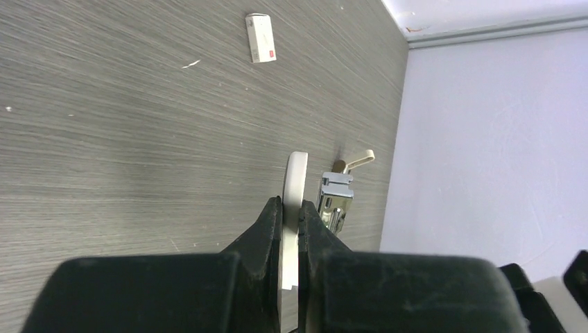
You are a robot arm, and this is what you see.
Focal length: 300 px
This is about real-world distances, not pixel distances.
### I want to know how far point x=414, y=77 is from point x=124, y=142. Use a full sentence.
In the real scene, point x=414, y=77 and point x=124, y=142 are separated by 82.2 cm, point to point.

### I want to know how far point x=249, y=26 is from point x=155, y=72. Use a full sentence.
In the real scene, point x=249, y=26 and point x=155, y=72 are separated by 14.2 cm, point to point.

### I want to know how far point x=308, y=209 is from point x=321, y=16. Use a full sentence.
In the real scene, point x=308, y=209 and point x=321, y=16 are separated by 46.7 cm, point to point.

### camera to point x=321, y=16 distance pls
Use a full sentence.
The camera is separated from point x=321, y=16 by 50.1 cm.

